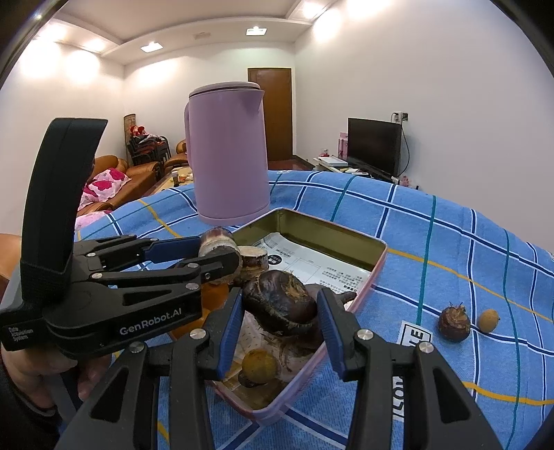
- So how far away from us is the spot at pixel column 282, row 78 in this picture?
(A) 337.5cm (B) 680.2cm
- A
- Depth check: which is nearer the camera, the spot at pixel column 380, row 190 or the spot at pixel column 268, row 287?
(A) the spot at pixel column 268, row 287 (B) the spot at pixel column 380, row 190
- A
- Would you say the spot at pixel column 289, row 115 sits under 200cm away from the camera?
(A) No (B) Yes
- A
- Which is the closer of the two, the spot at pixel column 216, row 174 or the spot at pixel column 163, row 180?
(A) the spot at pixel column 216, row 174 (B) the spot at pixel column 163, row 180
- A
- Estimate how far from the lens the spot at pixel column 218, row 320 is.
(A) 8.7cm (B) 18.6cm
- A
